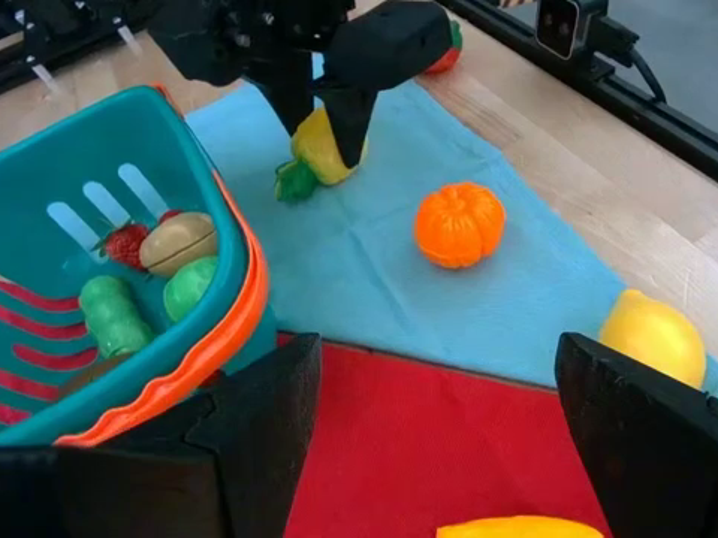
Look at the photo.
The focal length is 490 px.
gripper pushed 50 cm where it points... still short of the strawberry @ [121, 241]? (Y/N)
Answer:
N
Is the round green toy fruit @ [186, 289] beyond where the jaws end up after a 36 cm advance along their pointing direction? (Y/N)
Answer:
N
Can you confirm the produce @ [648, 331] lies to the right of the end effector? (Y/N)
Answer:
Y
